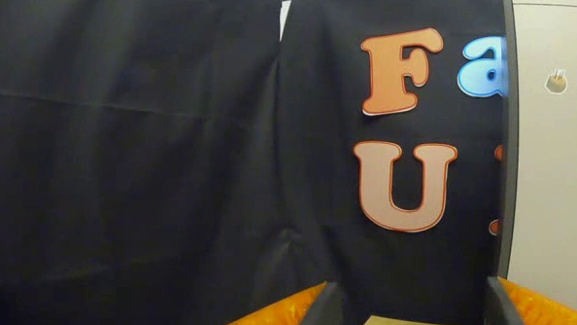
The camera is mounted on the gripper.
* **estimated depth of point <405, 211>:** 96.5 centimetres
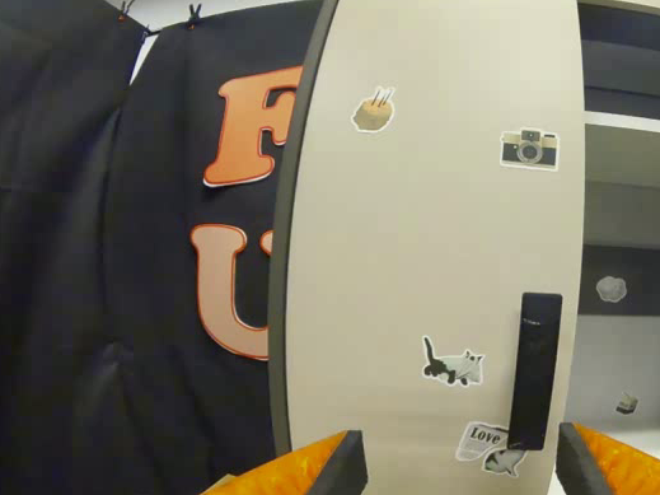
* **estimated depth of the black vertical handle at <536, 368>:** 26.4 centimetres
